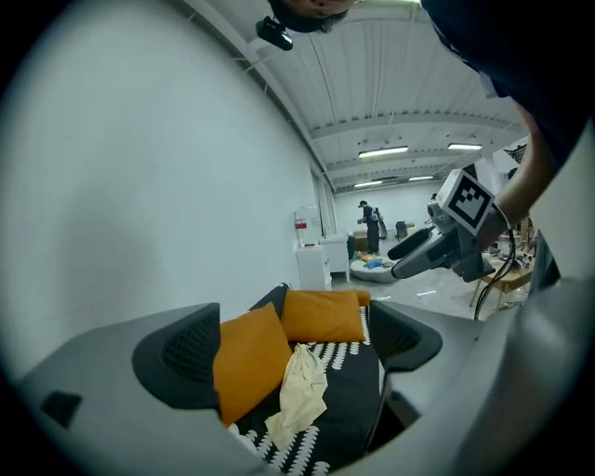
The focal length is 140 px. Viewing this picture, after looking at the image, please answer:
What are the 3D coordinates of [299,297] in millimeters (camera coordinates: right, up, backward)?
(15, -476, -1021)

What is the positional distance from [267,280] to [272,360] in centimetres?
59.2

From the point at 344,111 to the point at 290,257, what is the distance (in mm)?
2834

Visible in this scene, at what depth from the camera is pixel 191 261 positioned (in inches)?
20.89

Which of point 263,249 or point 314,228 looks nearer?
point 263,249

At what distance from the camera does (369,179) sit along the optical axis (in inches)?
180.03

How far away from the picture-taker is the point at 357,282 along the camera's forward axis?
2450mm

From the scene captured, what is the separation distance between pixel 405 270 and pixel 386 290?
2.290 meters

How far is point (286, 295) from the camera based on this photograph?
1080mm

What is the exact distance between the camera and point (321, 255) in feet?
5.048

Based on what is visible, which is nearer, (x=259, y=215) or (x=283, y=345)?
(x=283, y=345)

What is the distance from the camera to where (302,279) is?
162.4 cm

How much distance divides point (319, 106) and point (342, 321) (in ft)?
10.010

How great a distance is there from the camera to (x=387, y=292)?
1.863m

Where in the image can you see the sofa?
(358,409)

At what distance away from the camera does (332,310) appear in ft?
2.822

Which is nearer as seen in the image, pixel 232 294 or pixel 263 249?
pixel 232 294

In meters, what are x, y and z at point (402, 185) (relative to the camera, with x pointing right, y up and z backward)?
(3.846, 1.867, -4.321)
